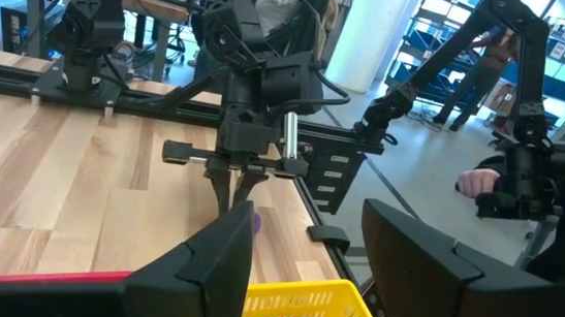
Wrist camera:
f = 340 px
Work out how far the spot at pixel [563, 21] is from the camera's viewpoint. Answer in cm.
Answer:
447.2 centimetres
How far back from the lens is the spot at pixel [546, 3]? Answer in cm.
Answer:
454.1 centimetres
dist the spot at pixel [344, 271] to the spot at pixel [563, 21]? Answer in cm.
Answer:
585.3 centimetres
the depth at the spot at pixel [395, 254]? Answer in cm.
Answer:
8.3 centimetres
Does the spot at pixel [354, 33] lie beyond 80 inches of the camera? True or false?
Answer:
true
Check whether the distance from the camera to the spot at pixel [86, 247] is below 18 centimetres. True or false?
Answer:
false
